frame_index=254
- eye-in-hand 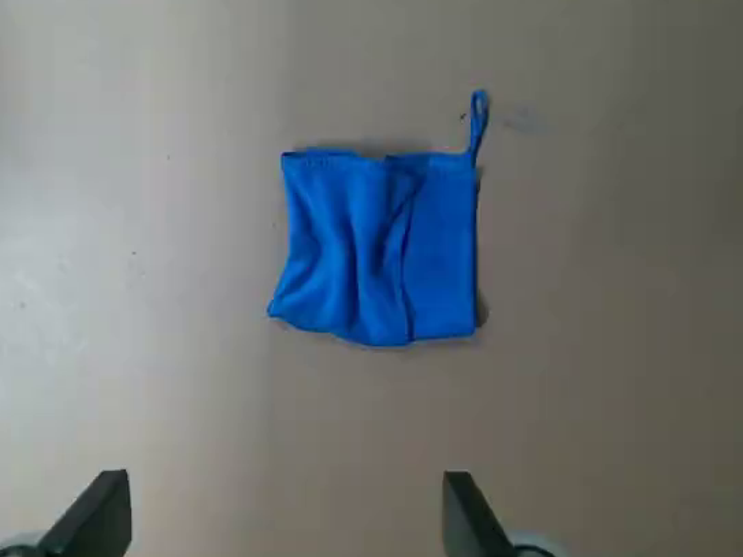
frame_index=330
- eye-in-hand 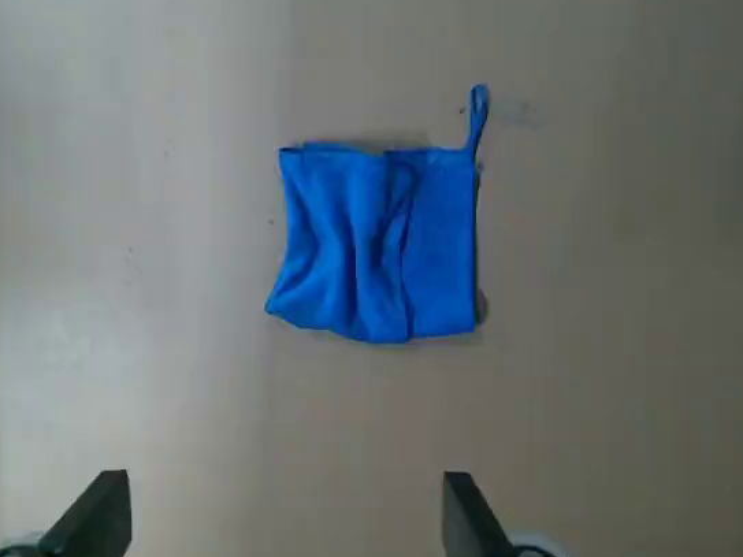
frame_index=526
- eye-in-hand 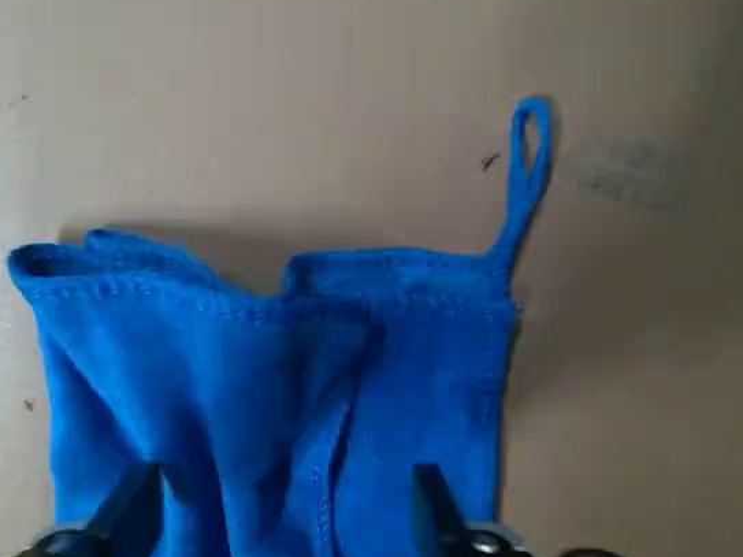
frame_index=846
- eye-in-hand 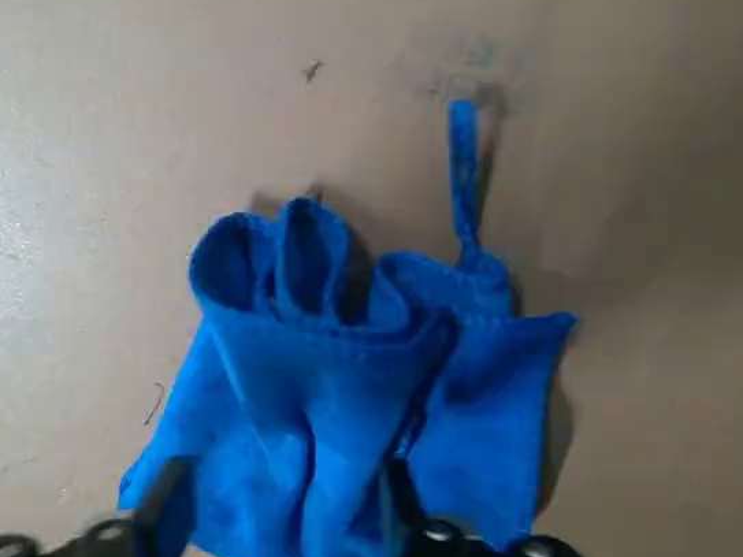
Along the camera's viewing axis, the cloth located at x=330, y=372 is 14.1 centimetres out.
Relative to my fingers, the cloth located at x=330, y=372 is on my right.
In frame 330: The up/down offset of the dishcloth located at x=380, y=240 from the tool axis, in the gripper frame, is 6.4 centimetres up.
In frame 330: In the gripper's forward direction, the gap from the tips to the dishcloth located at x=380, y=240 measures 25.1 centimetres.
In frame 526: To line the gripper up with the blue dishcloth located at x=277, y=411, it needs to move 0.3 centimetres left.
